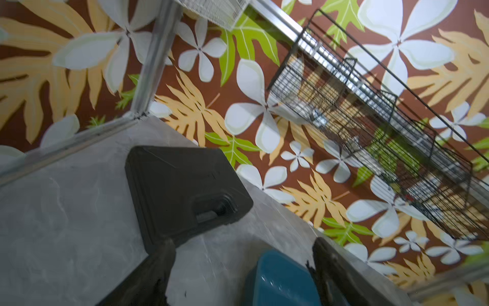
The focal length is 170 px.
1. Tell me if the large black moulded case is wider than 40 cm. True or false?
False.
2. How far from the camera would you say the large black moulded case is?
About 31.5 cm.
